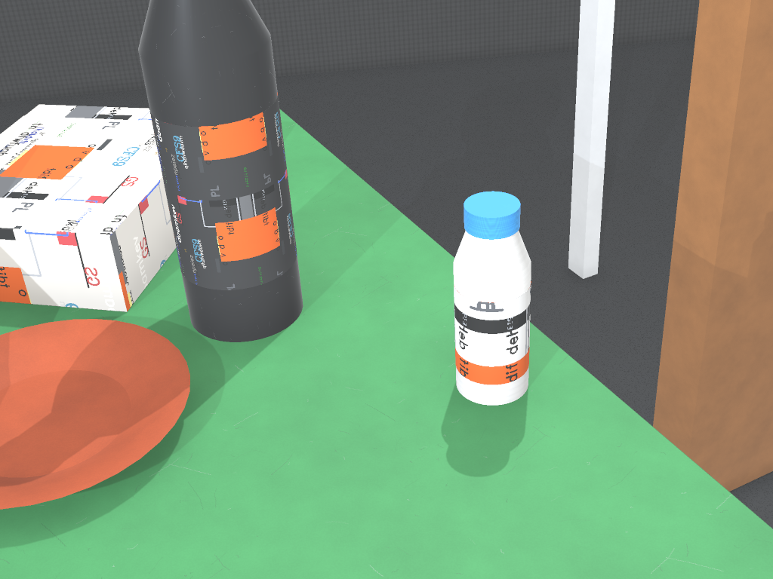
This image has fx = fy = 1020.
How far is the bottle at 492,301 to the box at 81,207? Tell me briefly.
roughly 0.31 meters
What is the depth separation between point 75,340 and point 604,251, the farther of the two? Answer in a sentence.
Depth difference is 1.80 meters.
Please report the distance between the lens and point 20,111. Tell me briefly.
Depth: 3.41 meters.
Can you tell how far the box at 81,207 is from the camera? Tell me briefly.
About 0.70 meters.
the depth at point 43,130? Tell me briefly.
About 0.81 meters from the camera.
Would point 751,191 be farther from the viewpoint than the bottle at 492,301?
yes
